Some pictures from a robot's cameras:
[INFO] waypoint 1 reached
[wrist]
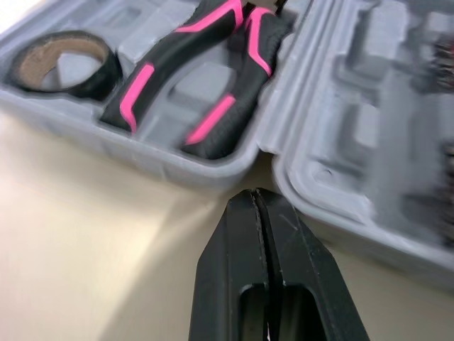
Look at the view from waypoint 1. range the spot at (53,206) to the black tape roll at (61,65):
6 cm
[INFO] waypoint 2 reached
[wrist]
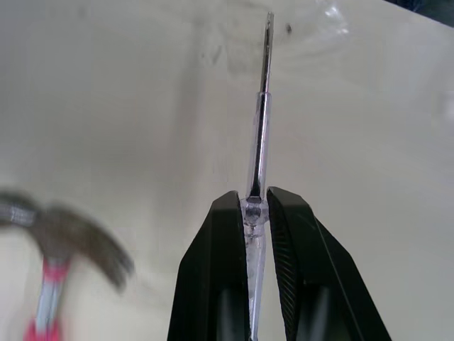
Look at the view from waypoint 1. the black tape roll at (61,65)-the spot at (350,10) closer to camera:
the black tape roll at (61,65)
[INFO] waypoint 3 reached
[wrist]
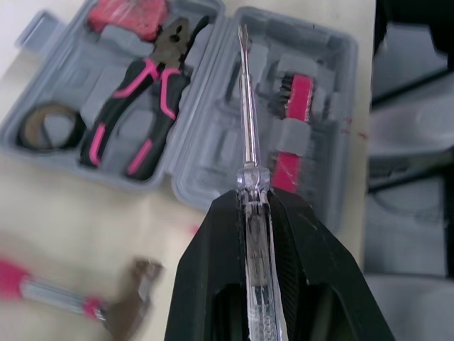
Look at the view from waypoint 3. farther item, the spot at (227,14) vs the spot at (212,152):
the spot at (227,14)
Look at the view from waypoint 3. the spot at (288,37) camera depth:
24 cm
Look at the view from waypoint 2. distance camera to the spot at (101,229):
14 cm
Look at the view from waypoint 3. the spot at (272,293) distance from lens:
7 cm
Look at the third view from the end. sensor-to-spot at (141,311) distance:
9 cm
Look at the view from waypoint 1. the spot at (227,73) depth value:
13 cm
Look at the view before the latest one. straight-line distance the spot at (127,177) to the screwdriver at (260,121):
7 cm
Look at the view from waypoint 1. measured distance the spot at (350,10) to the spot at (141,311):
18 cm
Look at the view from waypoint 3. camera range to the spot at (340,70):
23 cm
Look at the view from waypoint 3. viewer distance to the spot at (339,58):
24 cm
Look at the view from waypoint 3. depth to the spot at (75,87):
22 cm
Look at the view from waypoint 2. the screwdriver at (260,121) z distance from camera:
12 cm
